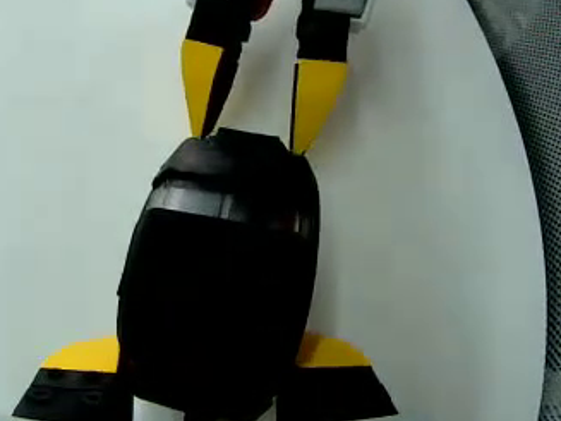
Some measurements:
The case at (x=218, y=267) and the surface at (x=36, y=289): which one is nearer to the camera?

the case at (x=218, y=267)

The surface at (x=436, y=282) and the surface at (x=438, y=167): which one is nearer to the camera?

the surface at (x=436, y=282)

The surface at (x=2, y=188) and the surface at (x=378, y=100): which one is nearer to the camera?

the surface at (x=2, y=188)

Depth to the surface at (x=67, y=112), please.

approximately 7 inches

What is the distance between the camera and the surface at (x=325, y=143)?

approximately 8 inches

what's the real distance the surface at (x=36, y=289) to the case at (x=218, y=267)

approximately 5 inches

